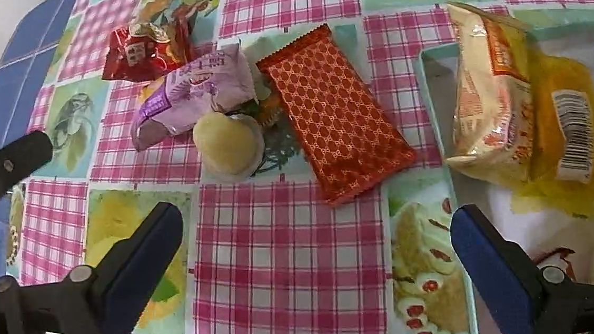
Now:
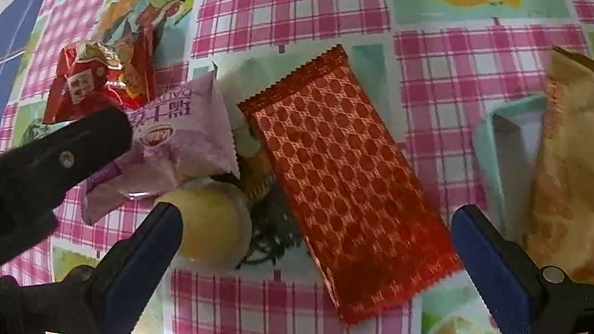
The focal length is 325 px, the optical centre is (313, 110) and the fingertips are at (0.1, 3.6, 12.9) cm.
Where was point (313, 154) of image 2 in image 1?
[308, 90]
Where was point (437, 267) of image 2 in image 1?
[396, 161]
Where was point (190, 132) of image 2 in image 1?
[225, 74]
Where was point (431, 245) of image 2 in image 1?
[390, 147]
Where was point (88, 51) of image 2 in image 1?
[141, 29]
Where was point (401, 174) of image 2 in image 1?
[367, 99]
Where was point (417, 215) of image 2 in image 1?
[379, 126]
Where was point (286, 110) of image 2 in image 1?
[290, 64]
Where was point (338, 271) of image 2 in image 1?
[326, 165]
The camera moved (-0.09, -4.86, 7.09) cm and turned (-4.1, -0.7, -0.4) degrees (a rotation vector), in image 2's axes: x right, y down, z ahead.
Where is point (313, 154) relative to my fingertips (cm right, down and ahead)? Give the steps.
Match in image 1: (308, 90)
Lens distortion: small
Without the rotation = (308, 90) rotated by (4.1, 0.7, 0.4) degrees = (312, 66)
Shift in y = 66 - 154 = -88 px
Pixels from centre = 66 - 110 = -44 px
Depth = (focal length * move down - pixels from centre * move ahead) / shift = (325 * (-4.86) - (-44) * 7.09) / (-88) = (-1579.5 - (-311.96)) / (-88) = -1267.54 / (-88) = 14.4 cm
Right of the camera = (x - centre x) * depth / focal length = (313 - 313) * 14.4 / 325 = 0.0 cm
Down from the camera = (y - centre y) * depth / focal length = (154 - 110) * 14.4 / 325 = 1.9 cm
From the fingertips = (right, down, depth) - fingertips = (0.0, 1.9, 14.4) - (0.1, 3.6, 12.9) = (-0.1, -1.7, 1.5) cm
Would the fingertips close on that exact spot? no
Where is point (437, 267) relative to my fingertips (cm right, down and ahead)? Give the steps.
Match in image 1: (396, 161)
Lens distortion: too large to triangulate
Depth: about 11.7 cm
Right of the camera: about 5.2 cm
Down from the camera: about 6.6 cm
From the fingertips = (right, down, depth) - fingertips = (5.2, 6.6, 11.7) - (0.1, 3.6, 12.9) = (5.1, 3.0, -1.2) cm
Would the fingertips close on that exact spot? no
